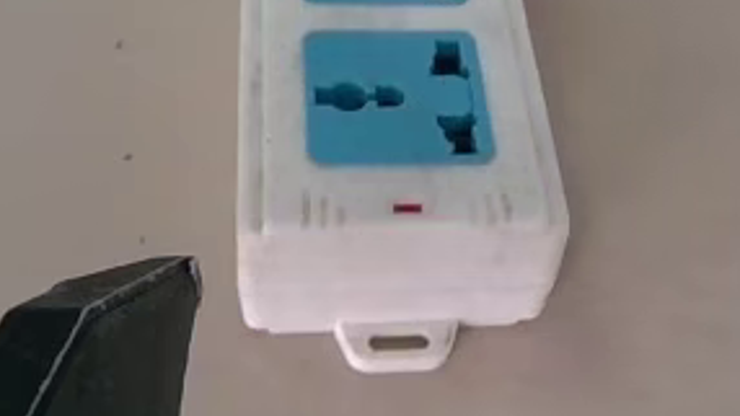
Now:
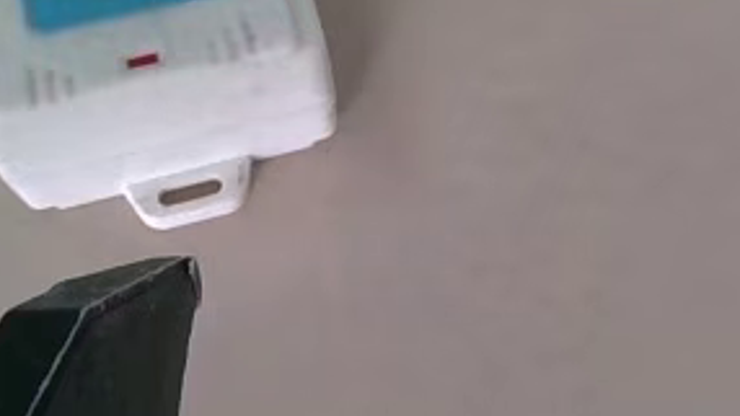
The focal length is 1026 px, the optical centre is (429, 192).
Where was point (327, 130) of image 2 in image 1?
[534, 312]
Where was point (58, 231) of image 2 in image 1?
[265, 353]
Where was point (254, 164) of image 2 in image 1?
[461, 329]
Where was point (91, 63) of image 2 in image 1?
[362, 200]
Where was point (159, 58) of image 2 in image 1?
[423, 208]
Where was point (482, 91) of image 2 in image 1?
[674, 307]
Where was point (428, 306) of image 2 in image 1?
out of view
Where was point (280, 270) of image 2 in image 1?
out of view
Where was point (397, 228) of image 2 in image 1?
out of view
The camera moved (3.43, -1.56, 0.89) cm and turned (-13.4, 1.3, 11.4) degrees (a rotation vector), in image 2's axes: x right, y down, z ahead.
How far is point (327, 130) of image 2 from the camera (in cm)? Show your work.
Same point in image 1: (534, 312)
Lens distortion: small
Corrected for the turn = (534, 312) rotated by (13.4, -1.3, -11.4) degrees = (509, 52)
Shift in x = 509 − 327 = 182 px
Pixels from centre = 509 − 429 = 80 px
Depth = (focal length × move right − pixels from centre × move ahead) ÷ shift = (1026 × 3.43 − 80 × 0.89) ÷ 182 = (3519.18 − 71.2) ÷ 182 = 3447.98 ÷ 182 = 18.9 cm
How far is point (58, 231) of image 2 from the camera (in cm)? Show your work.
Same point in image 1: (265, 353)
Lens distortion: small
Corrected for the turn = (265, 353) rotated by (13.4, -1.3, -11.4) degrees = (254, 145)
Shift in x = 254 − 58 = 196 px
Pixels from centre = 254 − 429 = -175 px
Depth = (focal length × move right − pixels from centre × move ahead) ÷ shift = (1026 × 3.43 − (-175) × 0.89) ÷ 196 = (3519.18 − (-155.75)) ÷ 196 = 3674.93 ÷ 196 = 18.7 cm
